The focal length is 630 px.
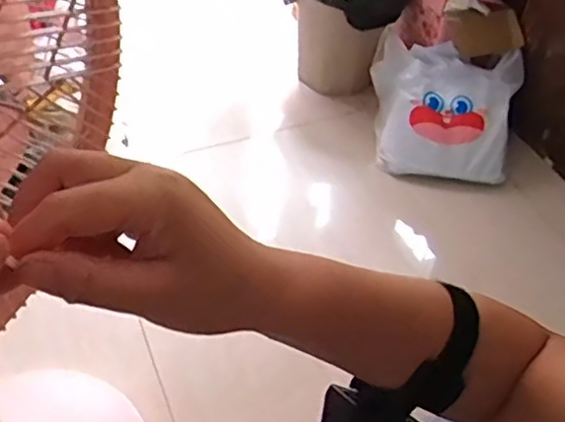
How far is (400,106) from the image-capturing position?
1375 mm

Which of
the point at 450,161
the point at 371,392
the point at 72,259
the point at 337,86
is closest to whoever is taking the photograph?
the point at 72,259

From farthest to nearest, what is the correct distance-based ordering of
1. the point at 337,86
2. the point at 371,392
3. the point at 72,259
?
the point at 337,86, the point at 371,392, the point at 72,259

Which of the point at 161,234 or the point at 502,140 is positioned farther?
the point at 502,140

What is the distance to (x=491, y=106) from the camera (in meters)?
1.45

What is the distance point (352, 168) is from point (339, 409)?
41.73 inches

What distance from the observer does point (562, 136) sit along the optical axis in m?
1.42

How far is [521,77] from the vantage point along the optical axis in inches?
55.62

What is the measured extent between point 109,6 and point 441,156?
1.10 meters

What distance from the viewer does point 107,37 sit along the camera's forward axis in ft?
1.29

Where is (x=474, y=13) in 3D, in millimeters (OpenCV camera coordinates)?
(433, -446, 1407)

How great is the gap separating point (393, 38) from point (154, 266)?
4.327 ft

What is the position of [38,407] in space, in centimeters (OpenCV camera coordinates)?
(-32.5, 26.2, 84.5)

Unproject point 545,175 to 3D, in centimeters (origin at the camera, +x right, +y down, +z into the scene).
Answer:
(61.2, -8.4, 145.5)

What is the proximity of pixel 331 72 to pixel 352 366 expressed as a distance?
1.25 metres

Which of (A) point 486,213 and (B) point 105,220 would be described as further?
(A) point 486,213

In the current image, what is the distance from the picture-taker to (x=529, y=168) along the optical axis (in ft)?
4.76

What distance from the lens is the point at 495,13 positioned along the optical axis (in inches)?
55.92

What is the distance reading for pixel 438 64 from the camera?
1432mm

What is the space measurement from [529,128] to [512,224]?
0.741 feet

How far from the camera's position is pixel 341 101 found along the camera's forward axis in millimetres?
1578

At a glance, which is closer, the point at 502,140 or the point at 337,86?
the point at 502,140

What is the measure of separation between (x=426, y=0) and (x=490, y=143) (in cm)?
37.4
